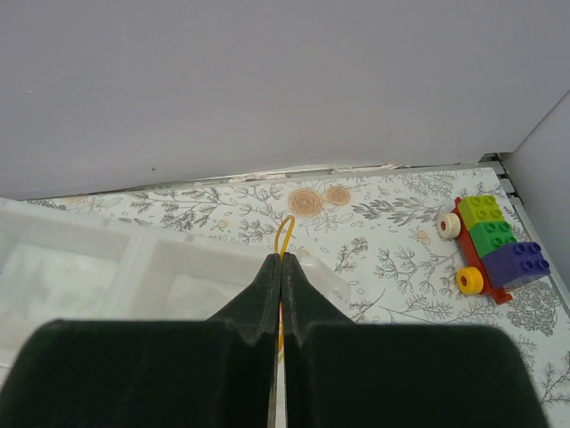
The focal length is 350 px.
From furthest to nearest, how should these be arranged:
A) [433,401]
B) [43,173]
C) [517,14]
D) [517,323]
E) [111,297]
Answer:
1. [43,173]
2. [517,323]
3. [517,14]
4. [111,297]
5. [433,401]

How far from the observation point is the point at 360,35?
292 millimetres

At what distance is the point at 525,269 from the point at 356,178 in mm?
197

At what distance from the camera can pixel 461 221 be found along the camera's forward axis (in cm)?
37.8

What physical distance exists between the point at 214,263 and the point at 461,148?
348 millimetres

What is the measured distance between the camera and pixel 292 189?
16.20 inches

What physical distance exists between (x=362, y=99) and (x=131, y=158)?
0.832ft

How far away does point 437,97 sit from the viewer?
0.368m

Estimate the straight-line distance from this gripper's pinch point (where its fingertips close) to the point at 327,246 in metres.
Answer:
0.234

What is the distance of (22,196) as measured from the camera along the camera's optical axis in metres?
0.395

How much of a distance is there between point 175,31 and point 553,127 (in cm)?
42.5

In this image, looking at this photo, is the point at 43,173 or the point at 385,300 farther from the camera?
the point at 43,173

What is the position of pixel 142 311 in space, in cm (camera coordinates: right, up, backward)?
(-11.2, -7.4, -27.4)

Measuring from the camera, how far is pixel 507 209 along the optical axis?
1.373 feet

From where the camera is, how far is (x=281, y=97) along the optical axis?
0.341 meters

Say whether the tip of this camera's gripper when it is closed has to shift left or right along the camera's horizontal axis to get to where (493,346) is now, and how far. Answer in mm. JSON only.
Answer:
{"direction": "right", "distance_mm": 21}

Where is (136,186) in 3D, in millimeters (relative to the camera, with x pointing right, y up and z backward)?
(-179, 37, -419)

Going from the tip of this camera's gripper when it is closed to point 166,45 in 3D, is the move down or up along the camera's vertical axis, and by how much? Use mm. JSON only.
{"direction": "up", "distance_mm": 156}

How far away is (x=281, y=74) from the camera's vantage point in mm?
317

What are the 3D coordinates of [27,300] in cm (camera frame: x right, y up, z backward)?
(-24.3, -7.7, -32.6)

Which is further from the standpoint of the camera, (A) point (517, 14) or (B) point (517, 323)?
(B) point (517, 323)

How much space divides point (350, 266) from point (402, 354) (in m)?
0.343

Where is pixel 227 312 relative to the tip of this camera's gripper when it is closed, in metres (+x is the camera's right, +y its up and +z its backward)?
(-0.013, -0.004, 0.063)

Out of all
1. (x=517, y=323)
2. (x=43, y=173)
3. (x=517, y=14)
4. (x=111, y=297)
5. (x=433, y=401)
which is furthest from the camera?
(x=43, y=173)

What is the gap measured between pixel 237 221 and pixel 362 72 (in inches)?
7.74

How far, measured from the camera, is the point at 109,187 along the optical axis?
1.342 ft

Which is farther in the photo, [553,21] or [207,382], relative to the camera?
[553,21]
